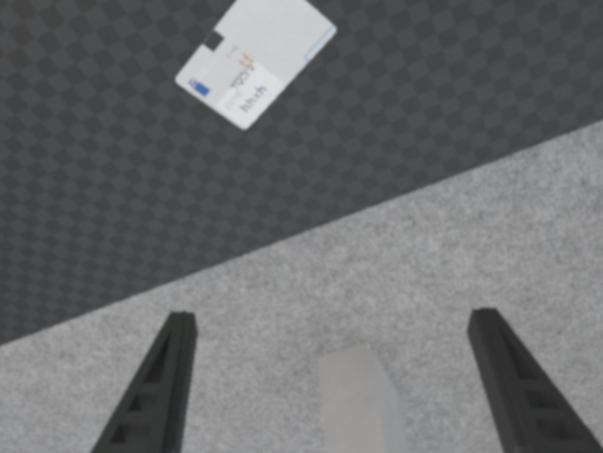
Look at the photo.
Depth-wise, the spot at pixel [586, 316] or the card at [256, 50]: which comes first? the card at [256, 50]
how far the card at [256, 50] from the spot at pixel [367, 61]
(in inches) about 2.6 inches
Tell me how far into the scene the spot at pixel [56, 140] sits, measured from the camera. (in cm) about 38.5 centimeters
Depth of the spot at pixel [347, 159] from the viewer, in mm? about 406 millimeters
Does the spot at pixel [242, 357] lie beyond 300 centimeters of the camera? no
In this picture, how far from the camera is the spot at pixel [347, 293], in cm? about 157.4 centimeters
